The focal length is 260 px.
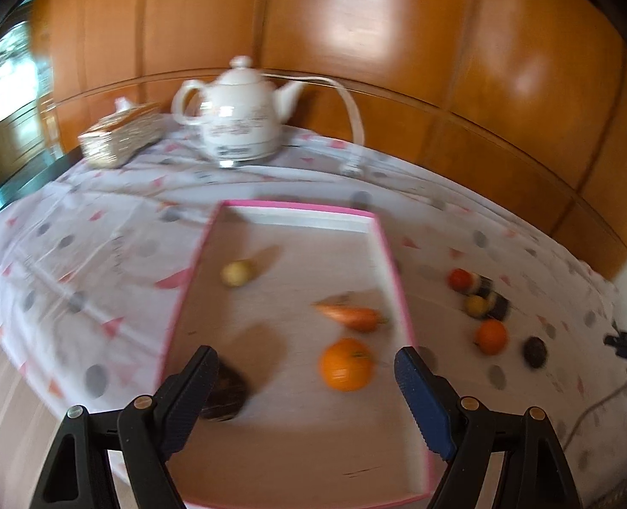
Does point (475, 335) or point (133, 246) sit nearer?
point (475, 335)

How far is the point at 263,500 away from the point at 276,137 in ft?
1.635

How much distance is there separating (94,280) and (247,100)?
0.342 meters

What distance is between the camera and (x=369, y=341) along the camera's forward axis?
0.219 meters

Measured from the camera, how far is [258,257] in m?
0.274

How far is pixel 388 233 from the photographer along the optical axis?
13.58 inches

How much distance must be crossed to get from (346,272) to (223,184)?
0.222 meters

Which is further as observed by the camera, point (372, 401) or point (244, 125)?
point (244, 125)

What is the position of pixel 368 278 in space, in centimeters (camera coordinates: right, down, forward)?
(5.8, 2.5, 27.4)

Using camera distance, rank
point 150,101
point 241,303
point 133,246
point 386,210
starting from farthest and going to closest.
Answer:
1. point 150,101
2. point 386,210
3. point 133,246
4. point 241,303

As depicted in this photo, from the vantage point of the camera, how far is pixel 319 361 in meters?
0.201

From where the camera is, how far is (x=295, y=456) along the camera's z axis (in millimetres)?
143

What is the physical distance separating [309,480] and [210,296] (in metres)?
0.180

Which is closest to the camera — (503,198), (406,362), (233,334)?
(406,362)

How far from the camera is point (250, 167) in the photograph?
16.27 inches

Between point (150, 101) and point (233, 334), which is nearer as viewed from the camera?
point (233, 334)

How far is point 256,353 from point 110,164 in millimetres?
504

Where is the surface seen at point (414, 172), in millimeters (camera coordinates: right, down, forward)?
(200, -166, 478)

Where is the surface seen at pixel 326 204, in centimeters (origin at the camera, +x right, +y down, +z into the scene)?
(1.9, -7.0, 36.5)

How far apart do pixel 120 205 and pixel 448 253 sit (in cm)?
49.6

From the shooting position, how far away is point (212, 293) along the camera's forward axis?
0.233m

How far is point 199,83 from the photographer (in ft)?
1.181

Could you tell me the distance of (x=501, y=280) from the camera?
13.04 inches
